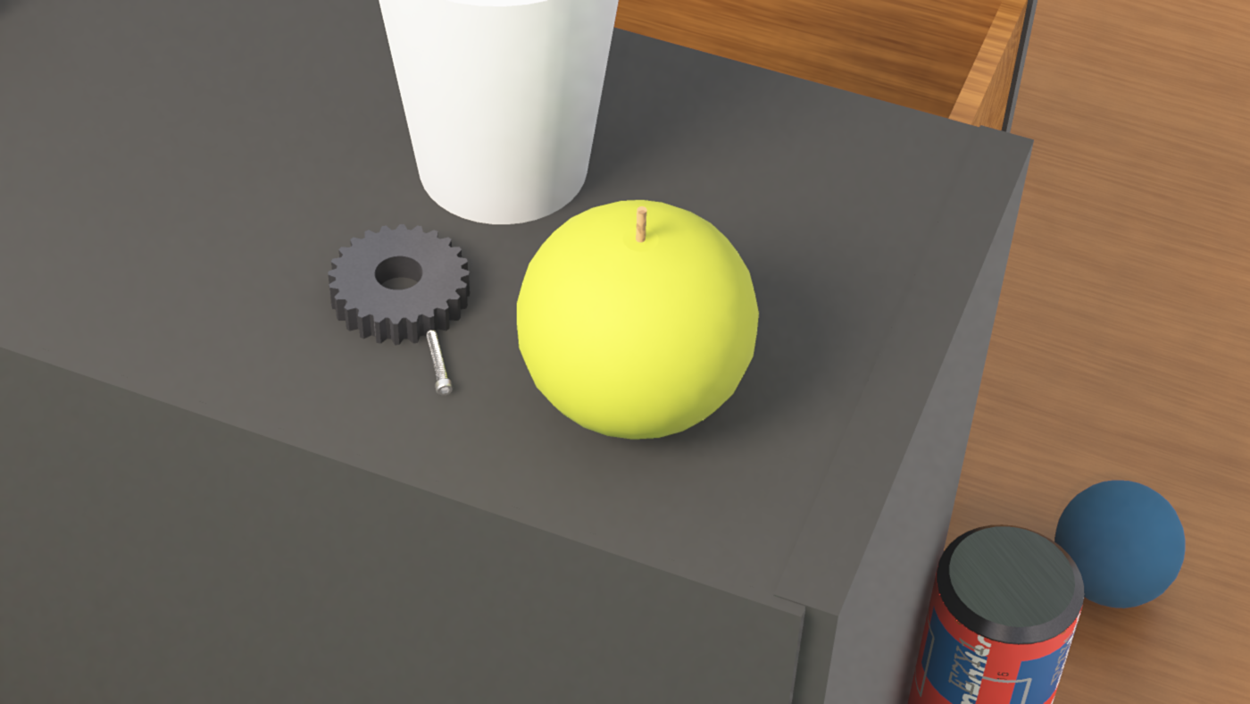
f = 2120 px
**Can you tell me whether the ball seen at (1122, 542) or the gear is closer to the camera?**
the gear

**The gear width, in centimetres?**
approx. 3.9 centimetres

**Checking: how far is the bolt seen at (438, 364) from the ball seen at (1122, 542), in centimetres?**
approx. 40.4 centimetres

